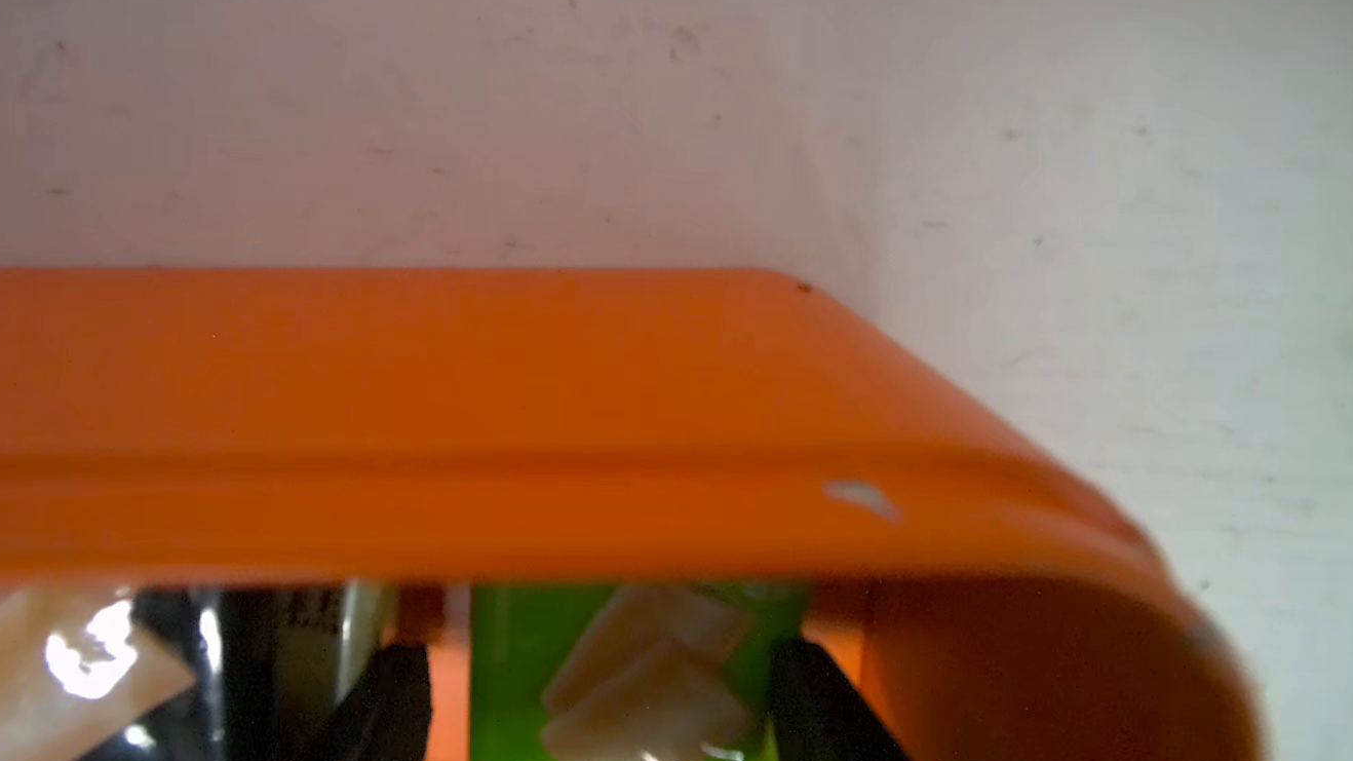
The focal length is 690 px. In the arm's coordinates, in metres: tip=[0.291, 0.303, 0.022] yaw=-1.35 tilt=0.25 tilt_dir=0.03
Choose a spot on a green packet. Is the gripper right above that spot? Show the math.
Green packet: at (622, 750)
Spot straight below the gripper: (595, 678)
Error right in the image ≈ 0.003 m
Error up in the image ≈ 0.004 m
Image right, in the arm's axes = (cos(yaw), sin(yaw)) = (cos(-1.35), sin(-1.35)) = (0.219, -0.976)
Image up, in the arm's axes = (-sin(yaw), cos(yaw)) = (0.976, 0.219)
Move = error right × image right + error up × image up = 0.003 × (0.219, -0.976) + 0.004 × (0.976, 0.219) = (0.005, -0.002) m
New position = tip + move = (0.291, 0.303) + (0.005, -0.002) = (0.296, 0.301) m
Distance to move = √(0.005² + (-0.002)²) = 0.005 m
Lined up (within 0.02 m)? 0.005 < 0.02, so yes
